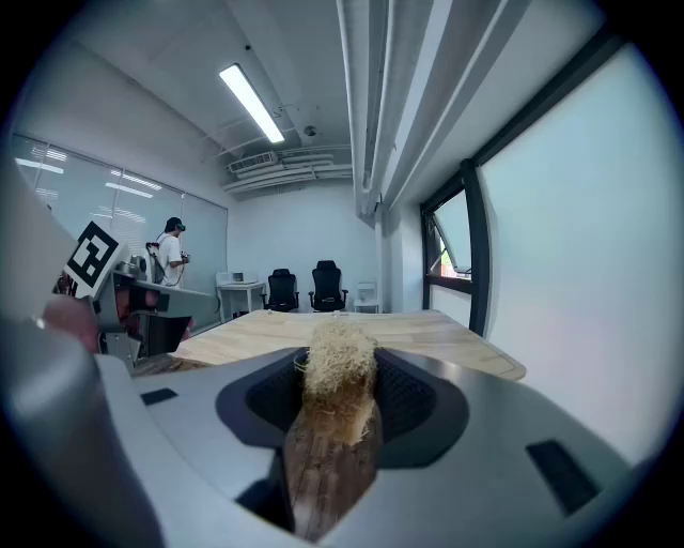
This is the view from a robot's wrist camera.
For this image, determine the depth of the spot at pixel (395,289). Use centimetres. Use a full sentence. In this image, the depth of the spot at pixel (395,289) is roughly 224.1 cm.
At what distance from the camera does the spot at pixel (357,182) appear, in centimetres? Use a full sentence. The spot at pixel (357,182) has a depth from the camera of 173.3 cm.
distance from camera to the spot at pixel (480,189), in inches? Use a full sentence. The spot at pixel (480,189) appears at a camera distance of 32.6 in.
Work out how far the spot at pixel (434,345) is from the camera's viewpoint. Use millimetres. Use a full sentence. The depth of the spot at pixel (434,345) is 570 mm.
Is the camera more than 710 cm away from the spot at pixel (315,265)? no
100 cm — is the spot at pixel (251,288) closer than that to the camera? no
